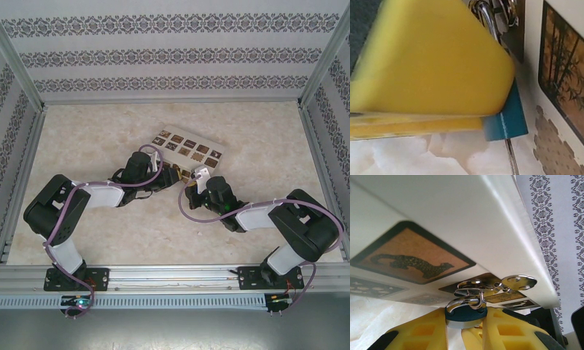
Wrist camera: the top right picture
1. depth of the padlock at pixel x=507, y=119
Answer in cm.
~8.6 cm
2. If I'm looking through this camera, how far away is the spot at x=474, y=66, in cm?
~7.4 cm
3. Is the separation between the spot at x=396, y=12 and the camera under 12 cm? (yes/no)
yes
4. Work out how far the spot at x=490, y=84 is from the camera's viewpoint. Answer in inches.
~3.1 in
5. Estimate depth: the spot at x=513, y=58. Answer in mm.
~104 mm
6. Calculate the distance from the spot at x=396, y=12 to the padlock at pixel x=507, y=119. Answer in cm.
~4.0 cm
